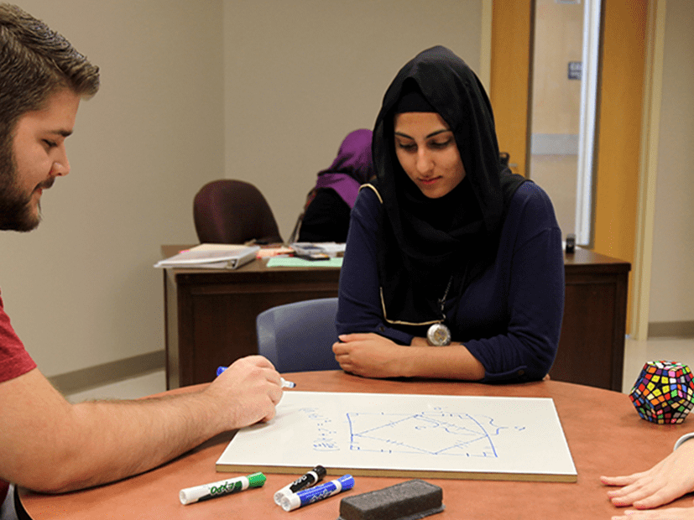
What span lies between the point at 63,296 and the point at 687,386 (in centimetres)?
327

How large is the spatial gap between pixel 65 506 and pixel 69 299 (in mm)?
3087

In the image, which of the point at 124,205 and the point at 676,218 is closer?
the point at 124,205

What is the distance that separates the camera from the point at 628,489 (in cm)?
99

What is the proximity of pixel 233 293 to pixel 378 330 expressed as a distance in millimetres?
1404

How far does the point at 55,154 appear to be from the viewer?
3.92 ft

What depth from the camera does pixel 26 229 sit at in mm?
1234

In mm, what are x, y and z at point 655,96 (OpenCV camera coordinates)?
(1955, -1039, 4834)

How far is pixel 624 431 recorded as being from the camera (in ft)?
4.03

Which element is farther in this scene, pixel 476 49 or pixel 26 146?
pixel 476 49

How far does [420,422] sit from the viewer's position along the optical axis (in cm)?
125

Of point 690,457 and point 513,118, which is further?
point 513,118

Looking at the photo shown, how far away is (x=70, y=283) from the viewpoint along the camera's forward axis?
12.9 ft

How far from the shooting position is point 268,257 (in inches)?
130

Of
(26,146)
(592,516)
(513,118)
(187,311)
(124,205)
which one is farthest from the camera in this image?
(513,118)

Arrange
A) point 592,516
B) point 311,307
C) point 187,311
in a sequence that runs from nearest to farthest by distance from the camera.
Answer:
point 592,516, point 311,307, point 187,311

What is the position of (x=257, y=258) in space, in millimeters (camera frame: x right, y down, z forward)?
(-367, -5, 3261)

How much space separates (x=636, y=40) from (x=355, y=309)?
3.98 meters

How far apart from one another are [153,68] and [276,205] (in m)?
1.17

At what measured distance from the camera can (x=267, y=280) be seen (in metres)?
3.01

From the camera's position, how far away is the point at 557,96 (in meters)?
4.97

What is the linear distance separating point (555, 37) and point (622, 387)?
2.38m

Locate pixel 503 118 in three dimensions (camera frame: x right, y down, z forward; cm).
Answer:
(100, -90, 494)
